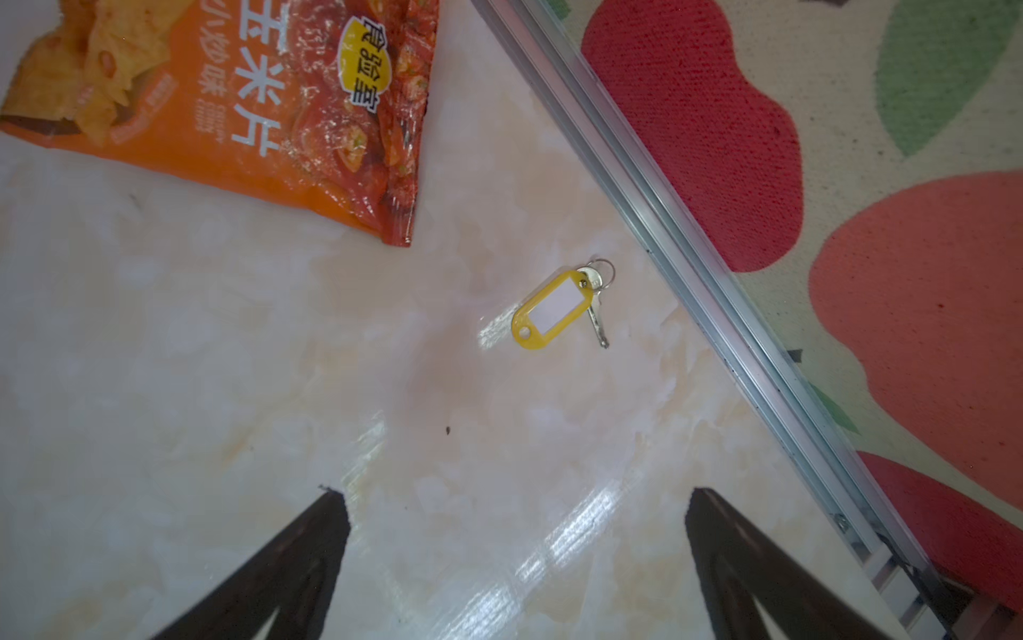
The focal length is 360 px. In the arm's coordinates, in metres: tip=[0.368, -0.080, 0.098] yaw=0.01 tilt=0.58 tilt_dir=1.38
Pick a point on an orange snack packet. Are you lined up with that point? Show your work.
Orange snack packet: pixel (264, 98)
Spot straight below the gripper: (491, 430)
Offset right in the image ≈ -0.093 m
Offset up in the image ≈ 0.132 m
Image right, in the arm's axes = (cos(yaw), sin(yaw)) = (cos(0.01), sin(0.01)) = (1.000, 0.010)
Image up, in the arm's axes = (-sin(yaw), cos(yaw)) = (-0.010, 1.000)
Move = offset right * image right + offset up * image up = -0.093 * (1.000, 0.010) + 0.132 * (-0.010, 1.000) = (-0.094, 0.131) m
Goal = tip + move = (0.368, -0.080) + (-0.094, 0.131) = (0.274, 0.051) m
Length of the move = sqrt((-0.094)^2 + 0.131^2) = 0.161 m
Lined up (within 0.02 m)? 0.161 >= 0.02, so no
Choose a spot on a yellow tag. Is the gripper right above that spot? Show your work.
Yellow tag: pixel (549, 312)
Spot straight below the gripper: (491, 430)
Offset right in the image ≈ 0.031 m
Offset up in the image ≈ 0.056 m
Image right, in the arm's axes = (cos(yaw), sin(yaw)) = (cos(0.01), sin(0.01)) = (1.000, 0.010)
Image up, in the arm's axes = (-sin(yaw), cos(yaw)) = (-0.010, 1.000)
Move = offset right * image right + offset up * image up = 0.031 * (1.000, 0.010) + 0.056 * (-0.010, 1.000) = (0.030, 0.056) m
Goal = tip + move = (0.368, -0.080) + (0.030, 0.056) = (0.398, -0.024) m
Length of the move = sqrt(0.030^2 + 0.056^2) = 0.064 m
Lined up (within 0.02 m)? 0.064 >= 0.02, so no
